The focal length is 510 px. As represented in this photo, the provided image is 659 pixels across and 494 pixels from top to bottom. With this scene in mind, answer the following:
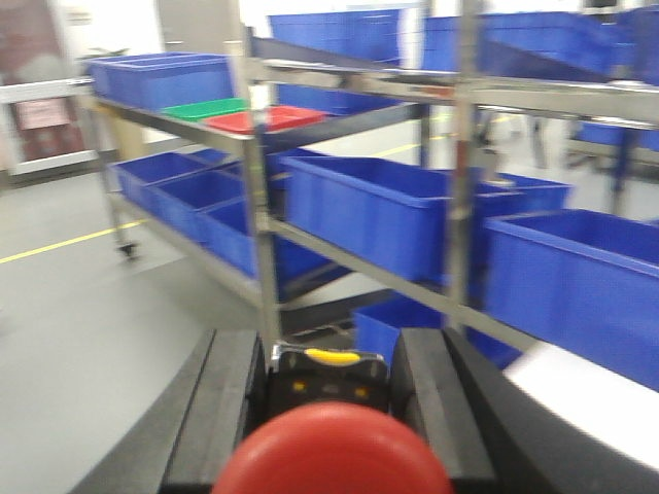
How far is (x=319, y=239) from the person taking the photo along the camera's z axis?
1.248 metres

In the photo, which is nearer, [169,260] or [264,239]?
[264,239]

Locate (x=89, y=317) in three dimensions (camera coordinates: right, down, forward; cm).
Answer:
(-106.2, 37.8, 227.5)

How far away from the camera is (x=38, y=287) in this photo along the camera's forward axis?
2.550 metres

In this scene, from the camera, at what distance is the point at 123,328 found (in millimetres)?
2177

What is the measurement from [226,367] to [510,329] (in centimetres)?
83.6

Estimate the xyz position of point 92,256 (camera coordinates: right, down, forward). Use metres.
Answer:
(-1.326, 0.137, 2.875)

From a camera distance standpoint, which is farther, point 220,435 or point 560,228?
point 560,228

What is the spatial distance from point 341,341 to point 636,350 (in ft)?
3.582

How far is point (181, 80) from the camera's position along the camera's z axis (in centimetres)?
202.1

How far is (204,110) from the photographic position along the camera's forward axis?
181.9 cm

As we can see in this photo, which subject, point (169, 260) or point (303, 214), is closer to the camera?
point (303, 214)

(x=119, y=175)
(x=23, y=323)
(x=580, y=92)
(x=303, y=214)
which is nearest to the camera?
(x=580, y=92)

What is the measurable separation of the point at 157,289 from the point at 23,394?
76.9 centimetres

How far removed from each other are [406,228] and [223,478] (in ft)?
3.057

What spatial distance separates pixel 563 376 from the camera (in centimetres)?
64.0

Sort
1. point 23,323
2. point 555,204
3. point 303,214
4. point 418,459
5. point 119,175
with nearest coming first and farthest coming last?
point 418,459, point 303,214, point 555,204, point 23,323, point 119,175

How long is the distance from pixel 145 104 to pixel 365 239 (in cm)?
129.3

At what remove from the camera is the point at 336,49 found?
5.420 feet

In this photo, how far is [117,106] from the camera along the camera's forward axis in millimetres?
2115

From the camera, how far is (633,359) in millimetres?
714

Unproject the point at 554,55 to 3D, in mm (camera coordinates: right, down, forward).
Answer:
(480, -378, 1090)

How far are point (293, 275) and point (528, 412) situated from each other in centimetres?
159.9
